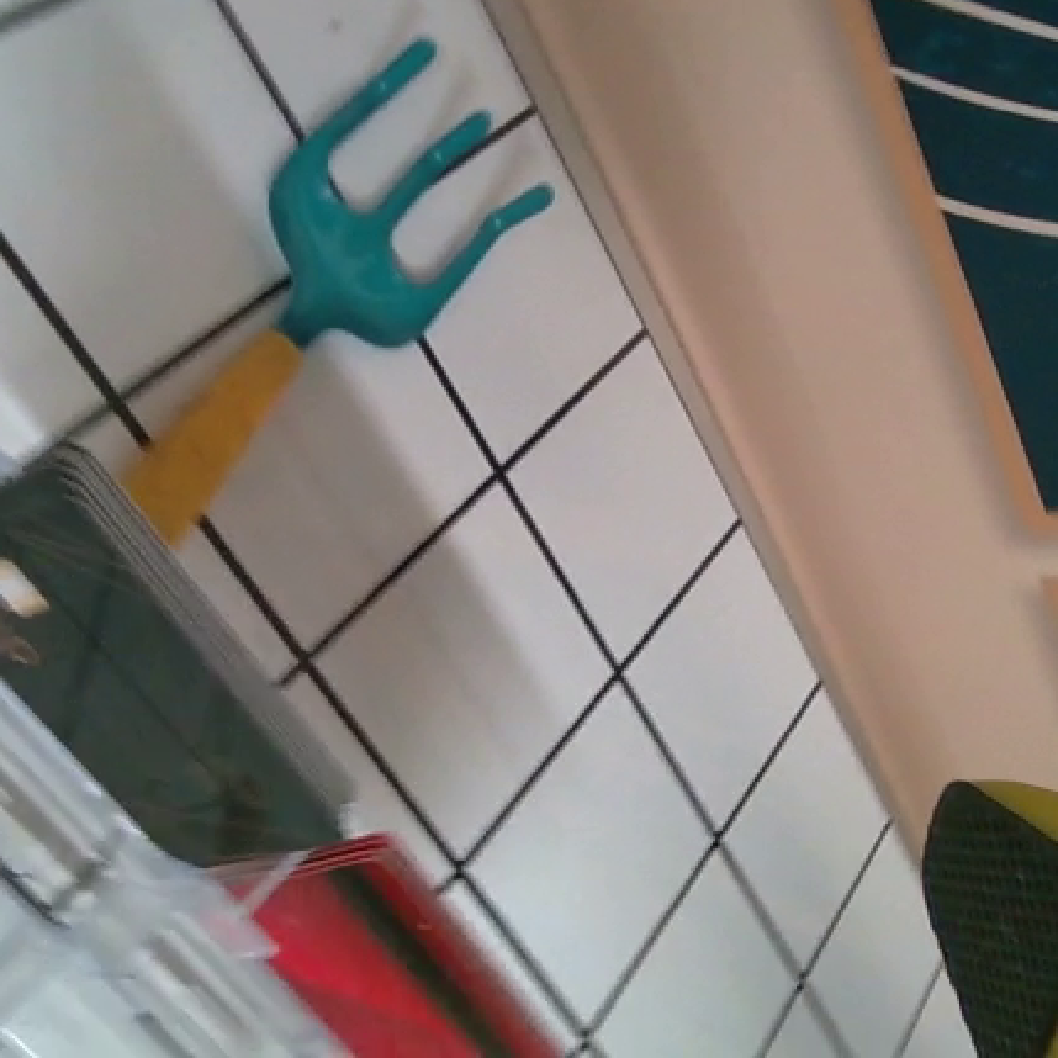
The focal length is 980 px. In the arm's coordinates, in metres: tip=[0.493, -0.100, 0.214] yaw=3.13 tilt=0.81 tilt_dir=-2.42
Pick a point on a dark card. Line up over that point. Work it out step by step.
Dark card: pixel (127, 667)
Spot straight below the gripper: (98, 682)
Error right in the image ≈ 0.004 m
Error up in the image ≈ 0.003 m
Image right, in the arm's axes = (cos(yaw), sin(yaw)) = (cos(3.13), sin(3.13)) = (-1.000, 0.012)
Image up, in the arm's axes = (-sin(yaw), cos(yaw)) = (-0.012, -1.000)
Move = error right × image right + error up × image up = 0.004 × (-1.000, 0.012) + 0.003 × (-0.012, -1.000) = (-0.004, -0.003) m
Goal = tip + move = (0.493, -0.100) + (-0.004, -0.003) = (0.489, -0.103) m
Distance to move = √((-0.004)² + (-0.003)²) = 0.005 m
Lined up before the move (within 0.02 m)? 0.005 < 0.02, so yes
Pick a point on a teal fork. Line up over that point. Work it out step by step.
Teal fork: pixel (348, 270)
Spot straight below the gripper: (98, 682)
Error right in the image ≈ 0.107 m
Error up in the image ≈ 0.109 m
Image right, in the arm's axes = (cos(yaw), sin(yaw)) = (cos(3.13), sin(3.13)) = (-1.000, 0.012)
Image up, in the arm's axes = (-sin(yaw), cos(yaw)) = (-0.012, -1.000)
Move = error right × image right + error up × image up = 0.107 × (-1.000, 0.012) + 0.109 × (-0.012, -1.000) = (-0.108, -0.108) m
Goal = tip + move = (0.493, -0.100) + (-0.108, -0.108) = (0.385, -0.208) m
Distance to move = √((-0.108)² + (-0.108)²) = 0.153 m
Lined up before the move (within 0.02 m)? 0.153 ≥ 0.02, so no
